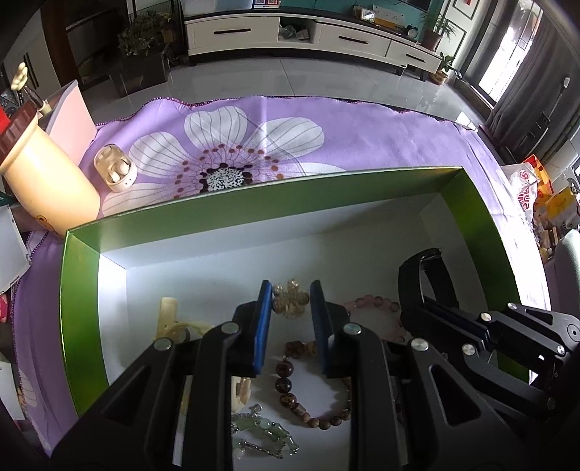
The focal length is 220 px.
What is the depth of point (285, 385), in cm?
11.7
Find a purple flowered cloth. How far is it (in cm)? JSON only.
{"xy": [326, 120], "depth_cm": 24.4}
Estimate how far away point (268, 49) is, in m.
1.156
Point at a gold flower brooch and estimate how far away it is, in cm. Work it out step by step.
Location: (290, 299)
Opposite edges: (291, 279), (291, 317)
Apparent size = 317 - 279 = 38 px
Real size ≈ 2.2 cm
Depth = focal length * real size / apparent size = 220 * 2.2 / 38 = 12.7 cm
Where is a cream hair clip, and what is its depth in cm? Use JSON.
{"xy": [169, 315], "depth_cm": 11.1}
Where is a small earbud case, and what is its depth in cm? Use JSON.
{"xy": [115, 173], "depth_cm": 16.4}
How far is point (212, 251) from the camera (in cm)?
14.9
